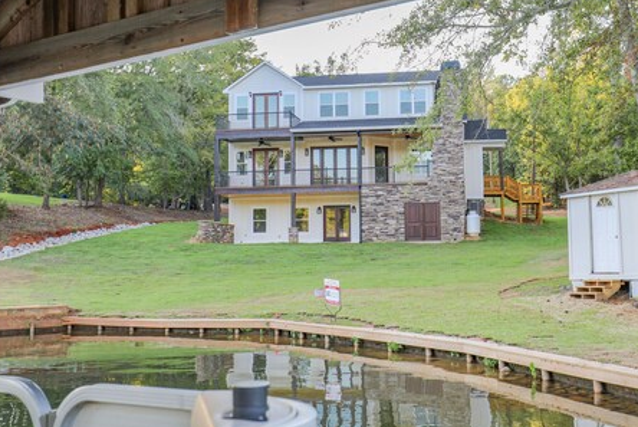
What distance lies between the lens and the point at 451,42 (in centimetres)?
1128

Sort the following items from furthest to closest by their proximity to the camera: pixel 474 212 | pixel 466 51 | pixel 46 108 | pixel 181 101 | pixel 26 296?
1. pixel 181 101
2. pixel 474 212
3. pixel 46 108
4. pixel 26 296
5. pixel 466 51

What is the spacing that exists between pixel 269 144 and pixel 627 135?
13.3 metres

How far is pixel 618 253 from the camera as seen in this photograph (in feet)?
43.3

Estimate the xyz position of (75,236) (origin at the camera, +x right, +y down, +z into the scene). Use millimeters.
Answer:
(-8713, 804, 26509)

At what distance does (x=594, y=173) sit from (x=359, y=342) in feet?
70.7

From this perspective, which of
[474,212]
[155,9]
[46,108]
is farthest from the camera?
[474,212]

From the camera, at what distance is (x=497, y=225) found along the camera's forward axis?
2734 cm

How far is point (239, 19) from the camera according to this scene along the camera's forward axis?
4.00m

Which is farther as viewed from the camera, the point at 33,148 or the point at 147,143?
the point at 147,143

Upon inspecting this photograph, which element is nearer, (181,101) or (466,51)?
(466,51)

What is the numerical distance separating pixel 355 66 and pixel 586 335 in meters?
5.49

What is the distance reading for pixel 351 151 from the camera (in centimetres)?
2697

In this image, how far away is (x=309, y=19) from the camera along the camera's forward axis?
382cm

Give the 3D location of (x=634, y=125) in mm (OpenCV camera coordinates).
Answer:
(10512, -2910, 22990)

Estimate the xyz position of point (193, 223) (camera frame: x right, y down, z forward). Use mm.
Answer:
(-5194, 402, 30245)

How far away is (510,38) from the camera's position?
10987mm

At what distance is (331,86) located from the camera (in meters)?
26.8

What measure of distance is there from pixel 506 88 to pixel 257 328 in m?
6.35

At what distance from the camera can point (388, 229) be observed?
1015 inches

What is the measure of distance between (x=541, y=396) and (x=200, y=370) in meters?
4.54

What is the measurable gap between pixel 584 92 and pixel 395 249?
9067 millimetres

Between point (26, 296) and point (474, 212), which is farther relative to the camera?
point (474, 212)
